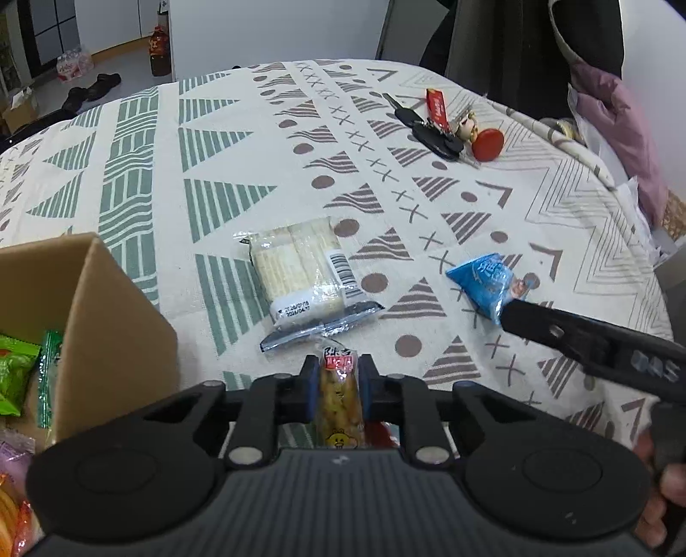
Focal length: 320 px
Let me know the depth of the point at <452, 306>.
Approximately 0.209 m.
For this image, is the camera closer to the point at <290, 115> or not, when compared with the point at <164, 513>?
No.
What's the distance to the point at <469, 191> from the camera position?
Approximately 0.272 m.
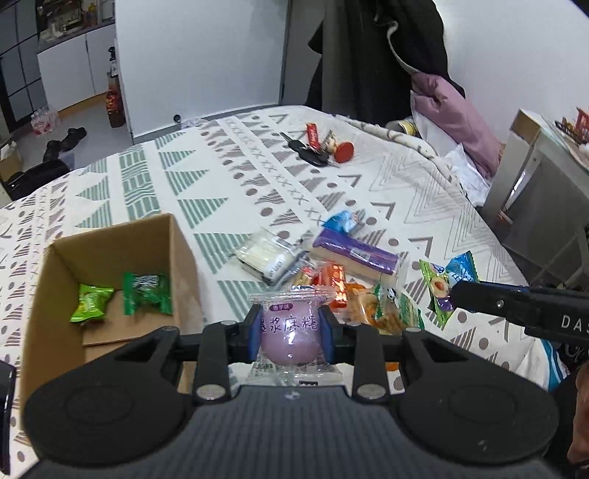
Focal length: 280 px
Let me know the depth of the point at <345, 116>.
Approximately 0.636 m.
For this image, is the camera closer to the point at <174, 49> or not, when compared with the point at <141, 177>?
No.
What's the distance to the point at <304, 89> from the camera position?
Approximately 1.356 m.
